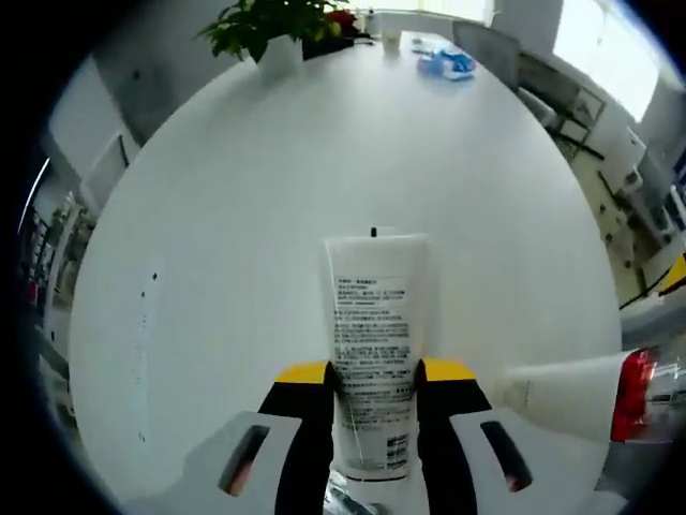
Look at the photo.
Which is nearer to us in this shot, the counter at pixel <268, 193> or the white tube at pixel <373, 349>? The white tube.
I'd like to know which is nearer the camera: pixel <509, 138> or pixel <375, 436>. Pixel <375, 436>.
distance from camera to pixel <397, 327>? 9.9 cm.
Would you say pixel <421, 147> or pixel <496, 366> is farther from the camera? Pixel <421, 147>.
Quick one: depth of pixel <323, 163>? 24.1 cm.
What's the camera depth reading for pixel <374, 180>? 22.5 cm.
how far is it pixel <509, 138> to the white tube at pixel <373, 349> 35.7 cm.
